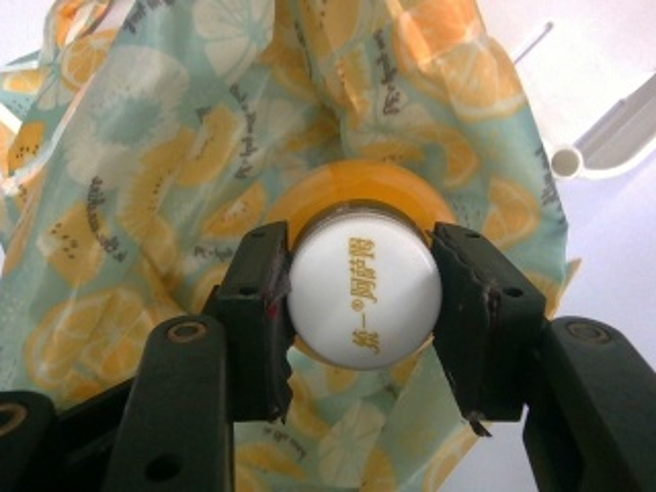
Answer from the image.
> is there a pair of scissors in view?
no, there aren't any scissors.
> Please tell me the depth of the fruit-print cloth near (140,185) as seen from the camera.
roughly 14.8 centimetres
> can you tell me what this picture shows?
a dark gripper is holding an orange container with a white cap, with a fruit-patterned sheet behind it on a white surface.
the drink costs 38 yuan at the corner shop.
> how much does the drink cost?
it costs 38 yuan.
